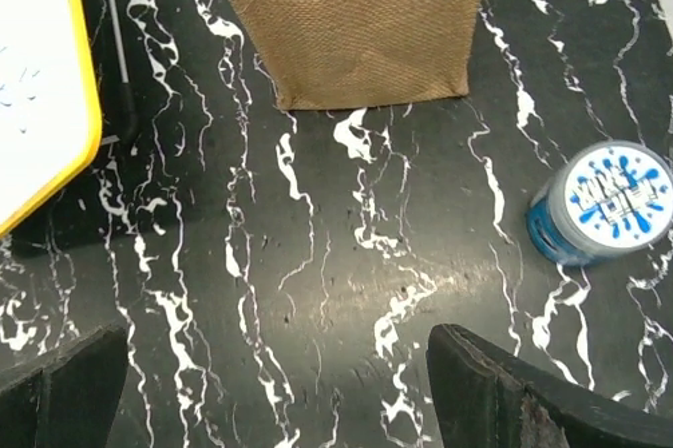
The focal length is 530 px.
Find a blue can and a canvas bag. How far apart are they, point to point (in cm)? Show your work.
Blue can: pixel (613, 202), depth ≈ 29.5 cm
Canvas bag: pixel (353, 28), depth ≈ 30.5 cm
Difference across the image ≈ 17.8 cm
Depth difference = 30.5 - 29.5 = 1.0 cm
Distance = √(difference across the image² + depth difference²) = √(17.8² + 1.0²) = 17.8 cm
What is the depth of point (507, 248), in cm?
36.8
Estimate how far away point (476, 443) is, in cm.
11.2
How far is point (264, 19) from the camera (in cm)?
28.9
